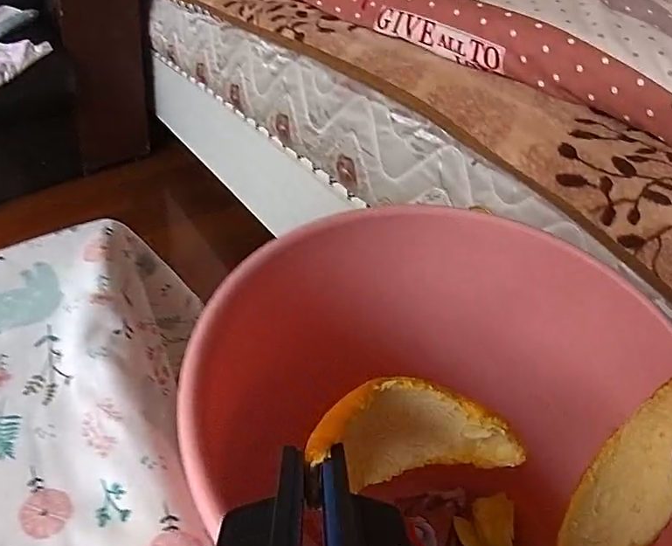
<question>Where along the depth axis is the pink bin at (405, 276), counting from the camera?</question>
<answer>Approximately 0.278 m.</answer>
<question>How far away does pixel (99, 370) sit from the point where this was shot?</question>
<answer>I'd say 0.210 m.</answer>
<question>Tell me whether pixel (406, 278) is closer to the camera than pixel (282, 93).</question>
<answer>yes</answer>
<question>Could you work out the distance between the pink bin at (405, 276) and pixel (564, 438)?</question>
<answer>~0.136 m</answer>
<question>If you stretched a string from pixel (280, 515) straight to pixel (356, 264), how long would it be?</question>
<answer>Straight line: 0.184 m.</answer>
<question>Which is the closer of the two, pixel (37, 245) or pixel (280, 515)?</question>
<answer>Looks like pixel (280, 515).</answer>
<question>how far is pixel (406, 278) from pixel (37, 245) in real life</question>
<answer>Around 0.201 m, point to point.</answer>
